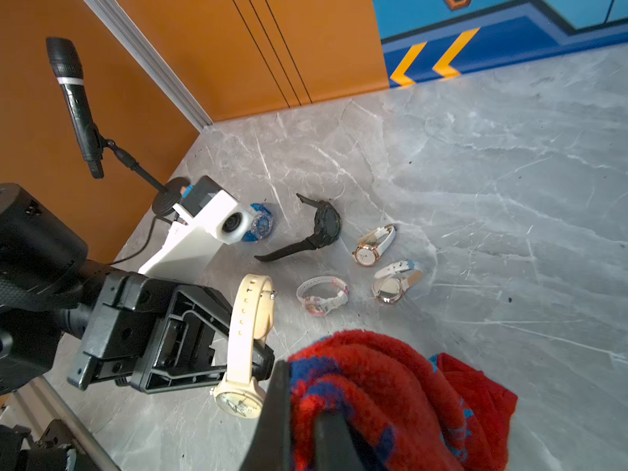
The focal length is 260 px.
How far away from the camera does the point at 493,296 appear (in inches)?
11.15

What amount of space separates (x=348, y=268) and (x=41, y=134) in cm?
70.9

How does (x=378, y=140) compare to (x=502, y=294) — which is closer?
(x=502, y=294)

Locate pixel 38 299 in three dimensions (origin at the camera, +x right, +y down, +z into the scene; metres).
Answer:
(-0.188, 0.041, 0.182)

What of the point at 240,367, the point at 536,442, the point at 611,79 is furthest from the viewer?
the point at 611,79

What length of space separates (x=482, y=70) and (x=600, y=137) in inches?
9.49

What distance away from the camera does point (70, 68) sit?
0.476 m

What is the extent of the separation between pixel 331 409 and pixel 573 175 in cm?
39.8

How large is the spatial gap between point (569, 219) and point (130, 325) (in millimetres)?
419

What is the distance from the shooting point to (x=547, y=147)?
0.337 metres

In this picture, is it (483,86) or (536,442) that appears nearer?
(536,442)

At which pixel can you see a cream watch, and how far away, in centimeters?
[251, 326], 15.0 centimeters

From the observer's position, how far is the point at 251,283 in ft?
0.532

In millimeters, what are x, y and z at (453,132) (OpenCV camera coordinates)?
(221, -153, 414)

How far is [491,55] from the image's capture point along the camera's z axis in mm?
459

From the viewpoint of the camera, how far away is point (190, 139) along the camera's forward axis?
856 mm

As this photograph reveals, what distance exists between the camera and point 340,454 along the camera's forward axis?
6.1 centimetres

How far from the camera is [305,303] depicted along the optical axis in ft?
1.126
